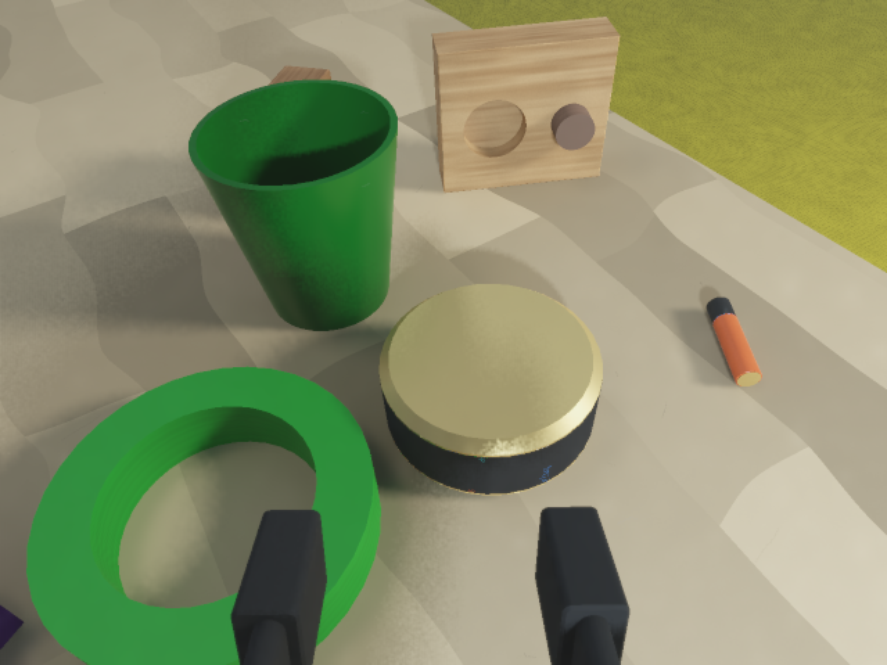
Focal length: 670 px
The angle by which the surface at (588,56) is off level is 90 deg.
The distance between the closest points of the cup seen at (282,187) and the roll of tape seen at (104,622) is 4 centimetres.
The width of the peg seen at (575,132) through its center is 2 centimetres.
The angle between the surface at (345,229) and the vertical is 8 deg.
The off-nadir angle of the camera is 43 deg.
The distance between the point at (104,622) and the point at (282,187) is 15 centimetres.
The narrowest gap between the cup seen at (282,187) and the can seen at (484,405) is 3 centimetres.
